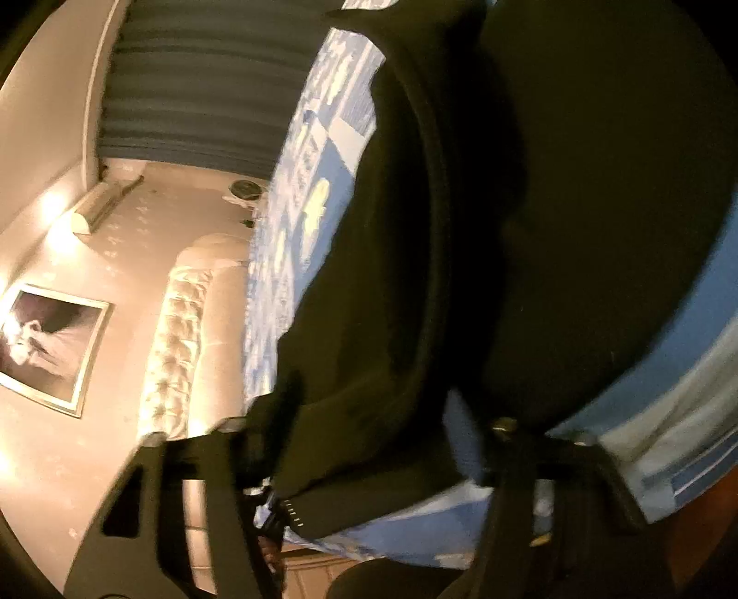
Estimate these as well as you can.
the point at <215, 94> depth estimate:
191.0 centimeters
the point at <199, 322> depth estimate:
132.1 centimeters
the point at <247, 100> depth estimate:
205.9 centimeters
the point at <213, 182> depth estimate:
264.2 centimeters
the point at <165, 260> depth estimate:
180.1 centimeters
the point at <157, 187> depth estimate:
237.3 centimeters
